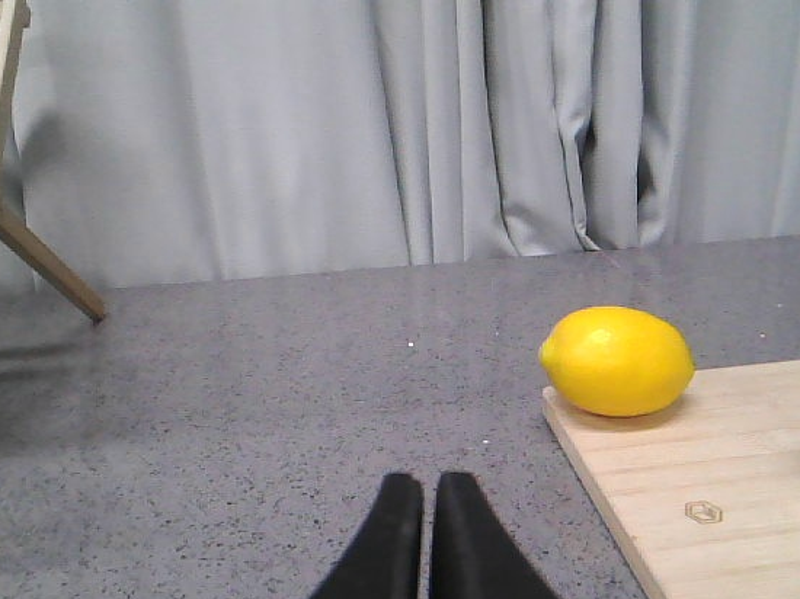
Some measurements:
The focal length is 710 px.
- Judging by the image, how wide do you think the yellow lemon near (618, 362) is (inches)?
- 3.3in
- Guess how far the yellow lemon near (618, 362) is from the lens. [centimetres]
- 38.6cm
